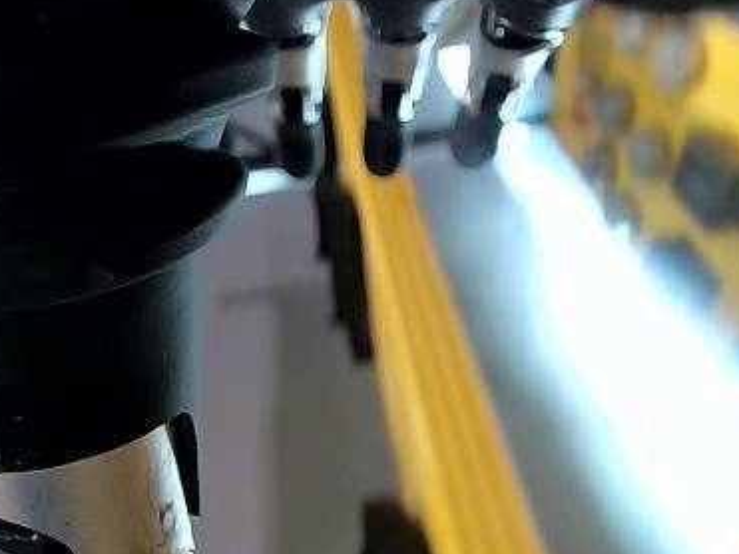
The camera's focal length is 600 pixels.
From the camera, how far is the surface at 232,188 (cm)? Format: JSON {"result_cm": 7.2}
Checking: how far is the surface at 724,170 from my camera right now (cm)? Format: JSON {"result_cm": 79.3}
What's the depth of the surface at 34,543 in this frame (cm)? Format: JSON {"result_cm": 8.0}
Report the depth value at the surface at 146,329. Use cm. Format: JSON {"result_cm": 7.3}
distance camera the surface at 568,14
Use cm. Format: JSON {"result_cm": 13.1}
